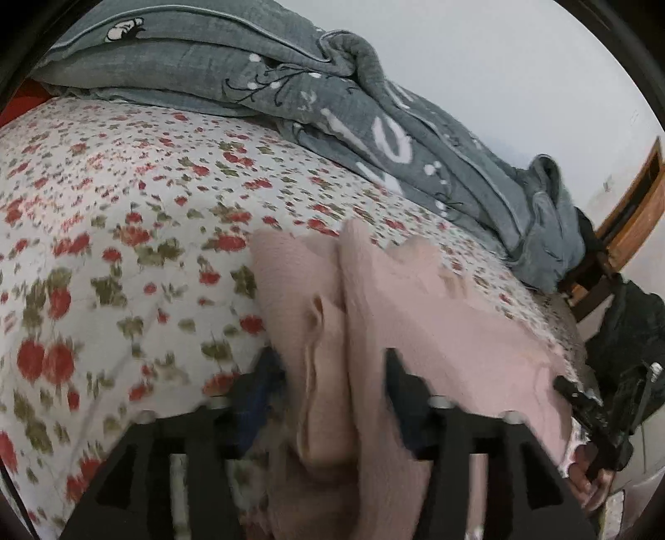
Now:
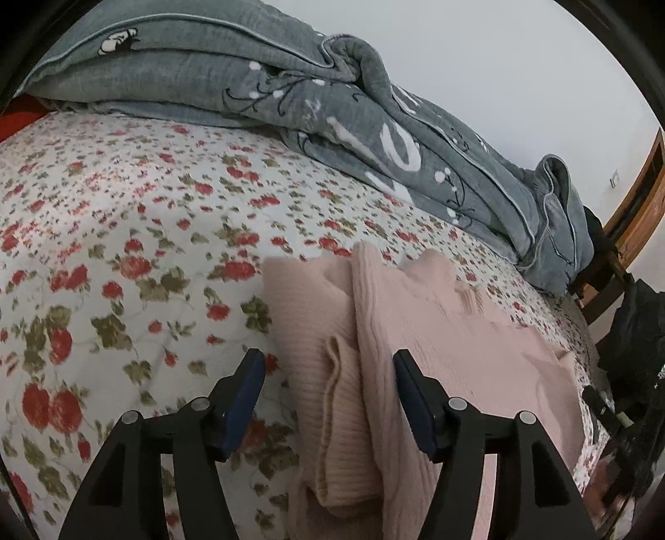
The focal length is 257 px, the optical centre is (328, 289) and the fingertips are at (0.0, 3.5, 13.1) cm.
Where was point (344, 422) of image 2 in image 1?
[327, 378]
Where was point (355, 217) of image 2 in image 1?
[343, 203]
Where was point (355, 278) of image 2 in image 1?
[342, 257]
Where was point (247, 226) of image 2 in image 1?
[240, 205]
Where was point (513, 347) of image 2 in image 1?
[498, 336]
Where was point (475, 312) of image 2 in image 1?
[460, 299]
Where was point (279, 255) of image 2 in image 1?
[268, 232]
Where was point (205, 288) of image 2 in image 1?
[198, 257]
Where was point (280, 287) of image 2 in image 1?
[268, 259]
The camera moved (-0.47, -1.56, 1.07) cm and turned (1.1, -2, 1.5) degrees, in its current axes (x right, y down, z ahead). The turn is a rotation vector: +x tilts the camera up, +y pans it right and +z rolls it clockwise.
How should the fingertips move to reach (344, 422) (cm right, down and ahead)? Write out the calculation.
In image 1: (327, 378)
Lens distortion: too large to triangulate
Estimated depth ≈ 9.4 cm
Right of the camera ≈ 0.7 cm
Down from the camera ≈ 5.4 cm
Offset = (right, down, depth) - fingertips = (0.7, 5.4, 9.4) - (0.0, 3.5, 13.1) = (0.7, 1.9, -3.7) cm
Between the fingers? maybe
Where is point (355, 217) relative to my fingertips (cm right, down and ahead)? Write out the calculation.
In image 1: (343, 203)
Lens distortion: small
With the camera's turn undone = (343, 203) rotated by (-1.1, 2, -1.5) degrees = (350, 208)
Shift in y = 208 - 217 = -9 px, too small to triangulate
Estimated depth ≈ 30.6 cm
Right of the camera ≈ 3.3 cm
Down from the camera ≈ -8.9 cm
Offset = (right, down, depth) - fingertips = (3.3, -8.9, 30.6) - (0.0, 3.5, 13.1) = (3.3, -12.4, 17.5) cm
Between the fingers? no
